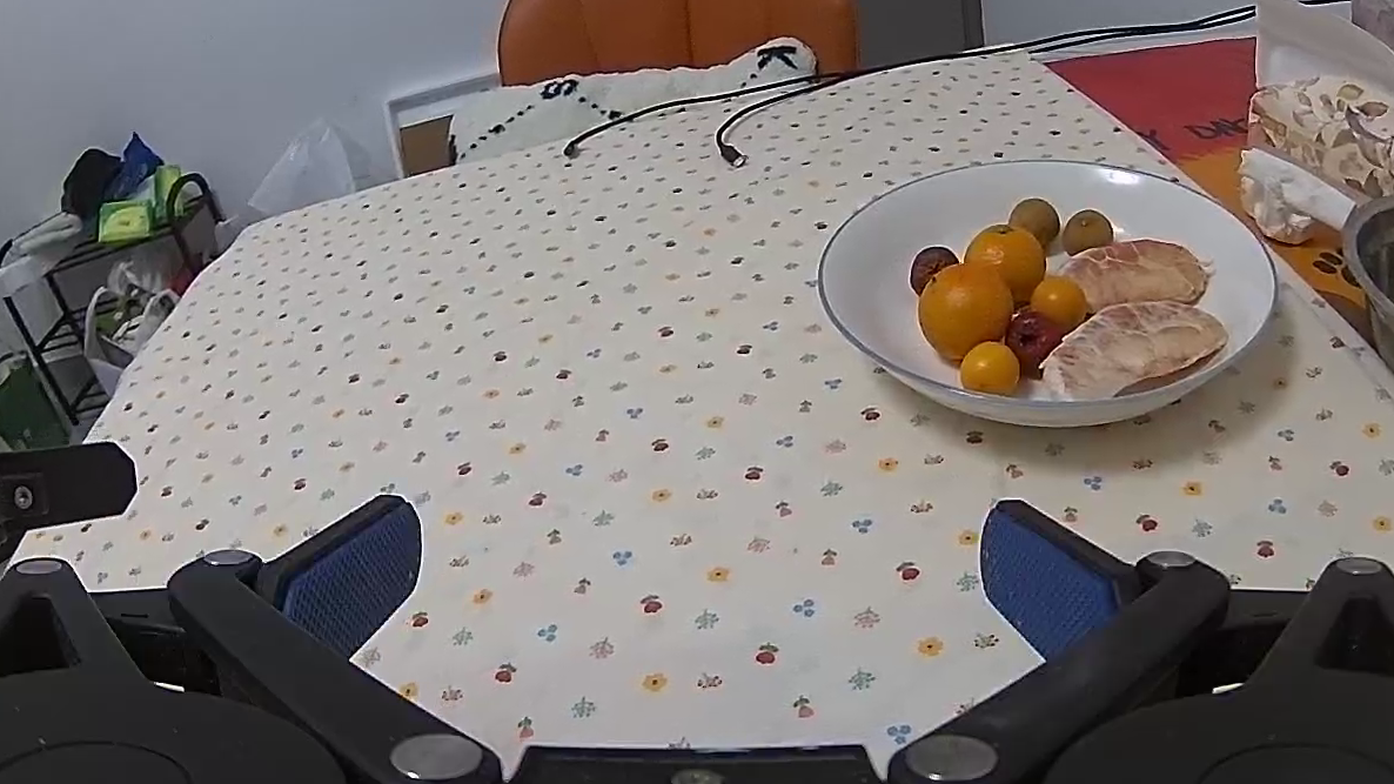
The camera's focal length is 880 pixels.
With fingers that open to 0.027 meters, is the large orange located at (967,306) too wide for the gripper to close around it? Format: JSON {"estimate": true}
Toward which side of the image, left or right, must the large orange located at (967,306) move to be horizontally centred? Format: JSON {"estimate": "left"}
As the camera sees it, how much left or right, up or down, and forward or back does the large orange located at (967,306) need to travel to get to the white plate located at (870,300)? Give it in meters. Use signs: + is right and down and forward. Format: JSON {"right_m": -0.033, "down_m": -0.002, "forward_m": 0.046}
